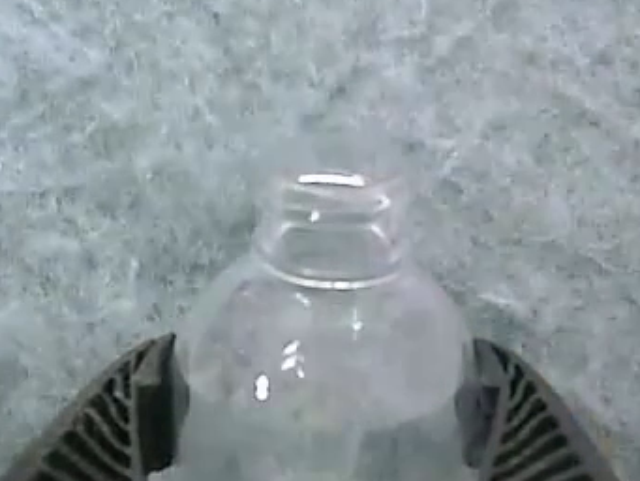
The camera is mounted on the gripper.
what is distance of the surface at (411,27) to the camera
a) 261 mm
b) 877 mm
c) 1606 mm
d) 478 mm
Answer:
a
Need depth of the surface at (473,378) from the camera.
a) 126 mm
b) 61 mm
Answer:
a
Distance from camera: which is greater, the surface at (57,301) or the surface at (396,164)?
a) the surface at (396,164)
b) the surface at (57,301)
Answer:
a
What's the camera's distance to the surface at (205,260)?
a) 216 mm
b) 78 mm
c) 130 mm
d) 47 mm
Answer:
a
